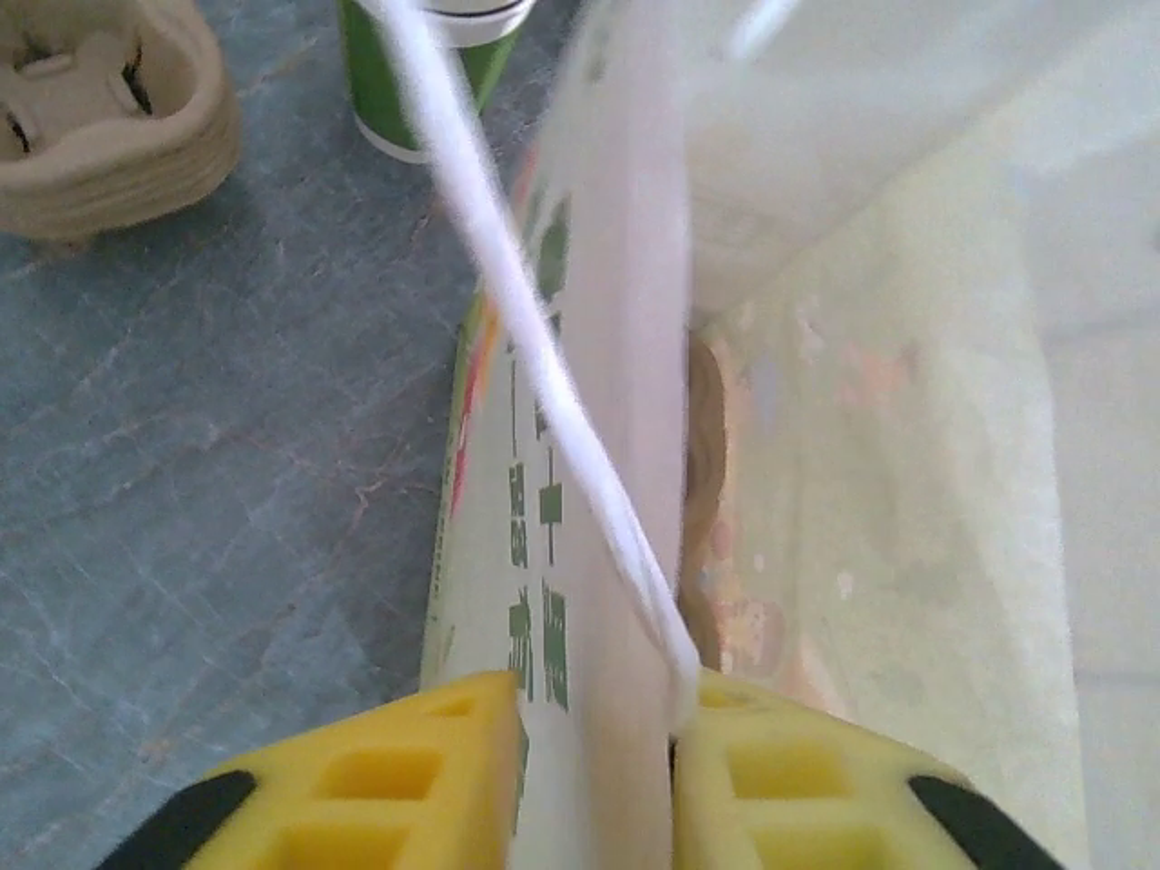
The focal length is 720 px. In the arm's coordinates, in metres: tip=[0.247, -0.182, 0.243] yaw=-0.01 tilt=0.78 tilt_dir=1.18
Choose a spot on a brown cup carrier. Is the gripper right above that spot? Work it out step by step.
Brown cup carrier: at (118, 104)
Spot straight below the gripper: (580, 700)
Offset right in the picture ≈ -0.127 m
Offset up in the picture ≈ 0.214 m
Picture right, in the arm's axes = (cos(yaw), sin(yaw)) = (cos(-0.01), sin(-0.01)) = (1.000, -0.010)
Picture up, in the arm's axes = (-sin(yaw), cos(yaw)) = (0.010, 1.000)
Move = offset right × picture right + offset up × picture up = -0.127 × (1.000, -0.010) + 0.214 × (0.010, 1.000) = (-0.125, 0.215) m
Target = tip + move = (0.247, -0.182) + (-0.125, 0.215) = (0.122, 0.033) m
Distance to move = √((-0.125)² + 0.215²) = 0.249 m
Lined up (within 0.02 m)? 0.249 ≥ 0.02, so no
